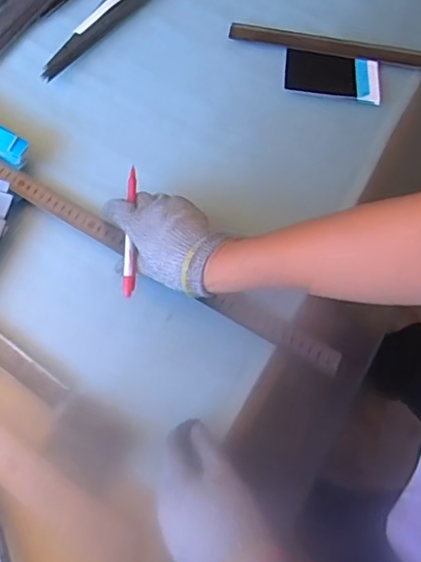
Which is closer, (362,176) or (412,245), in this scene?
(412,245)

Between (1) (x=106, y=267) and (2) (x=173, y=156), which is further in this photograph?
(2) (x=173, y=156)

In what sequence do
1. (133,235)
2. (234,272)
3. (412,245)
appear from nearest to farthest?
1. (412,245)
2. (234,272)
3. (133,235)

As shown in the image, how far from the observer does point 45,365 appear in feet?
1.89

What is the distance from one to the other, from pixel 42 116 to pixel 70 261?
207mm

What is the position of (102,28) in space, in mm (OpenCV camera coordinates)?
(-152, -356, 704)

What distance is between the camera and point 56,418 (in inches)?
21.28

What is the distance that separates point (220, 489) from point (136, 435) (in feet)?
0.34

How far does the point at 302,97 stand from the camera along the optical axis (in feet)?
2.36

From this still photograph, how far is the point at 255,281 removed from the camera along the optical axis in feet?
1.62

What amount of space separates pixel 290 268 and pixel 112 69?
1.316 ft

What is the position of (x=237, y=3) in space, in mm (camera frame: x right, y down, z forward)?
(44, -415, 763)

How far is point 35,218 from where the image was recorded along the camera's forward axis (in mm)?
605

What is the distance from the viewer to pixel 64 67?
2.205 feet

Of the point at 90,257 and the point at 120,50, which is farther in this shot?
the point at 120,50

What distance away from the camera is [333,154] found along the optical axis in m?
0.73

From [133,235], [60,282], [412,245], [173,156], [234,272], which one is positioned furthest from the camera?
[173,156]

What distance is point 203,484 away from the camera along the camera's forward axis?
0.49m

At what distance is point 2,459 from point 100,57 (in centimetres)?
49.7

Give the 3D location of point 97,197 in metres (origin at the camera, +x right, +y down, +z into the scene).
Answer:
(-0.140, -0.103, 0.651)

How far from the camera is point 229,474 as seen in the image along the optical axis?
51.4 cm

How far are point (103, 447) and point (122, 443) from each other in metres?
0.02

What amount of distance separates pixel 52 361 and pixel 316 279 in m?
0.29
